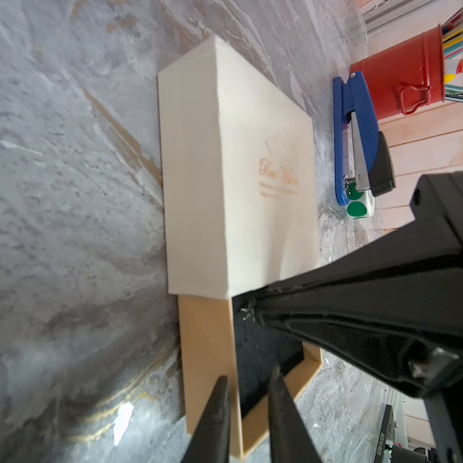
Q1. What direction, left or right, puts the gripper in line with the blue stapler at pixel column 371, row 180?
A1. Right.

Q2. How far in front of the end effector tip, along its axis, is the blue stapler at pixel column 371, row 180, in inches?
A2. Around 9.0 inches.

